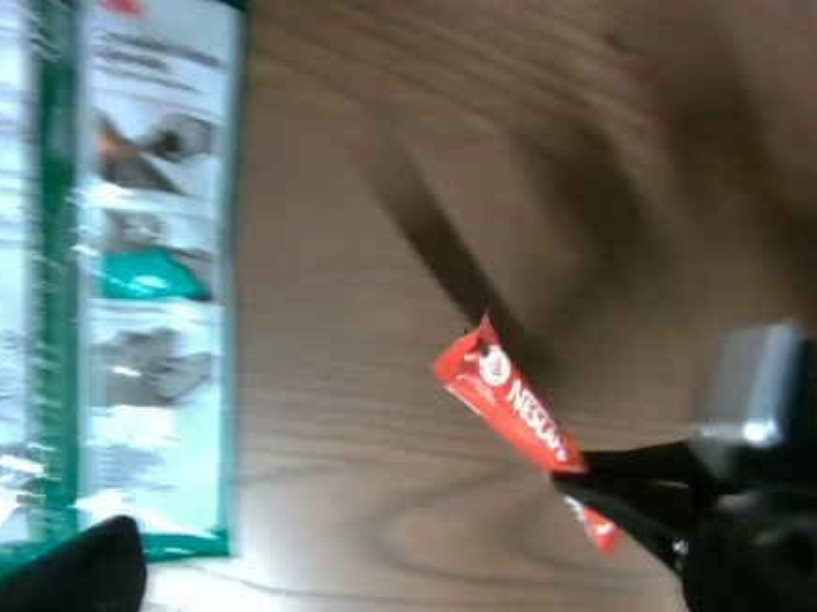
1. Estimate the distance between the fingertips and the small orange-edged packet at pixel (x=476, y=372).
Around 0.132 metres
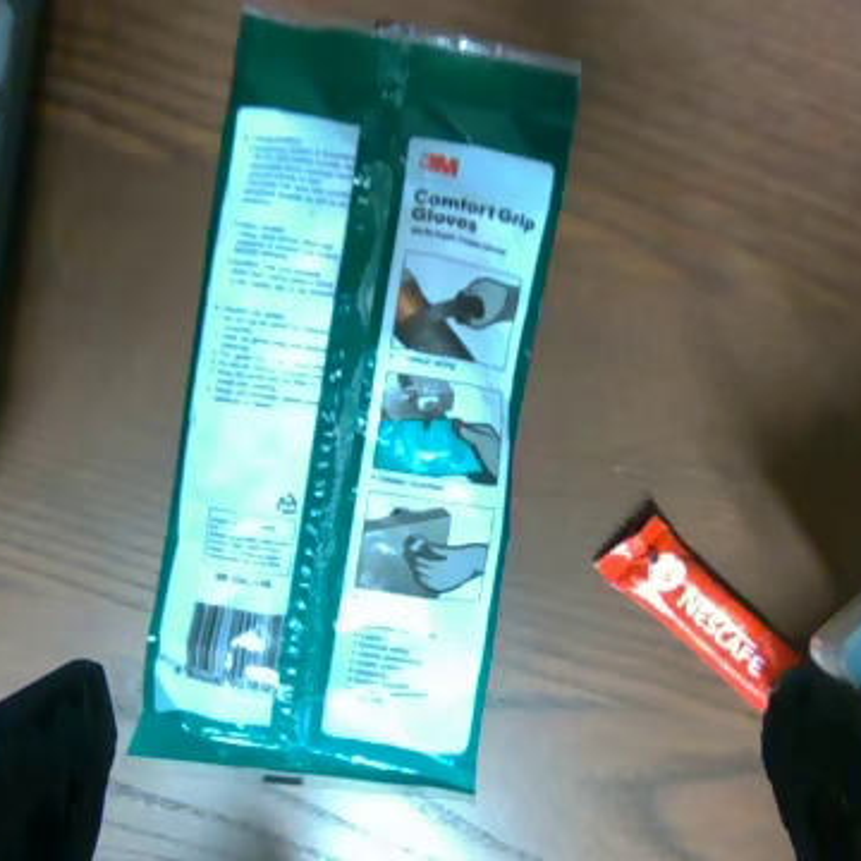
2. Estimate the distance between the fingertips and the small orange-edged packet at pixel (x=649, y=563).
Around 0.250 metres
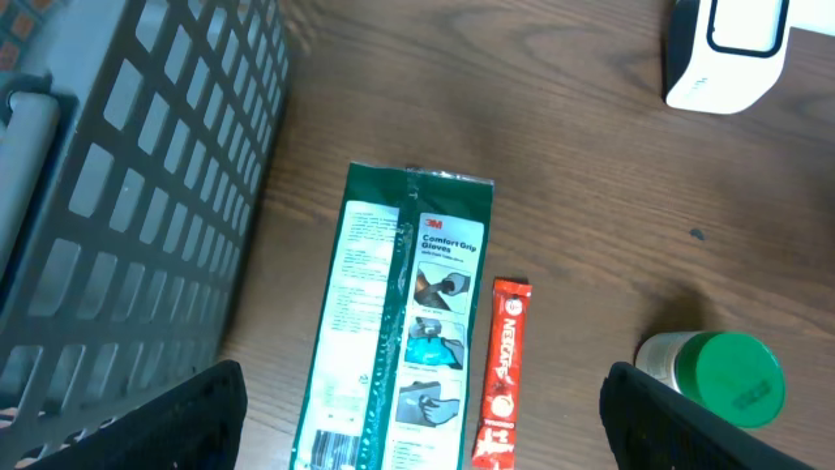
3. Estimate the distance between the fingertips and the small orange-edged packet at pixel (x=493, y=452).
Around 0.293 metres
